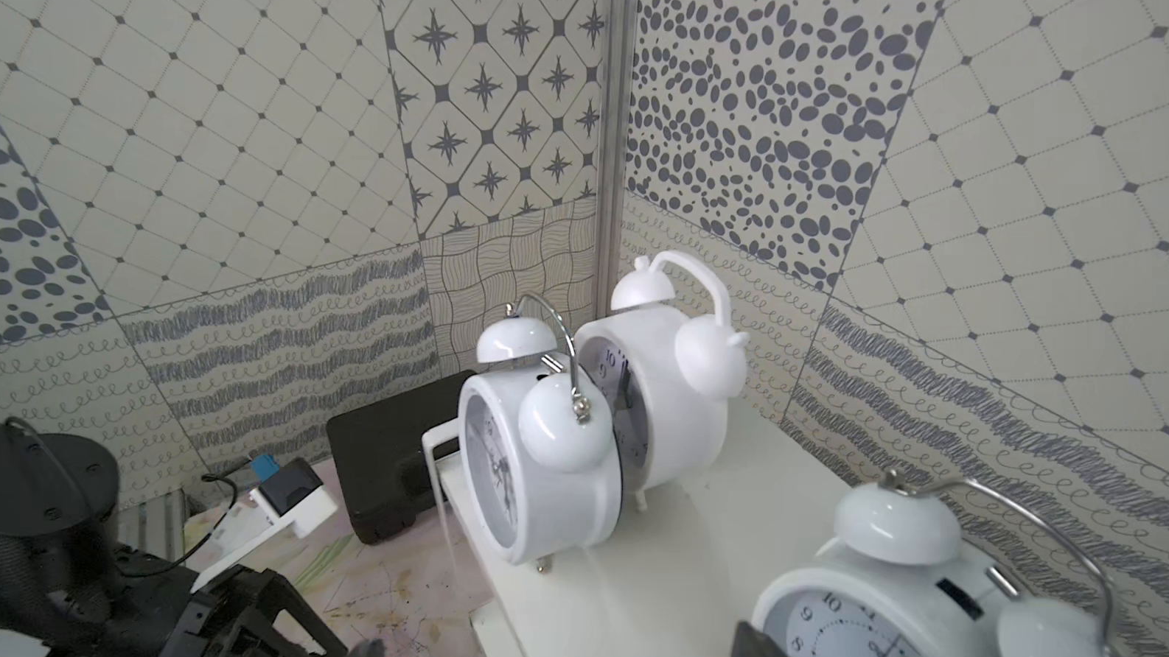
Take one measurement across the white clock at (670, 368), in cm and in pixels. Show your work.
Real size ≈ 9.7 cm
Opposite edges: (635, 270), (705, 466)
Size in pixels = √((705 − 635)² + (466 − 270)²) = 208 px
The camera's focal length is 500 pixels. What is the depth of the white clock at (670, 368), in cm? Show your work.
Distance = focal length × real size ÷ size in pixels = 500 × 9.7 ÷ 208 = 23.3 cm
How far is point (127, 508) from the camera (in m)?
0.665
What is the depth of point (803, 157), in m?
0.543
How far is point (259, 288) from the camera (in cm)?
61.0
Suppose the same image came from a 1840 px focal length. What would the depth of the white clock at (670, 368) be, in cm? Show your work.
Distance = focal length × real size ÷ size in pixels = 1840 × 9.7 ÷ 208 = 85.8 cm
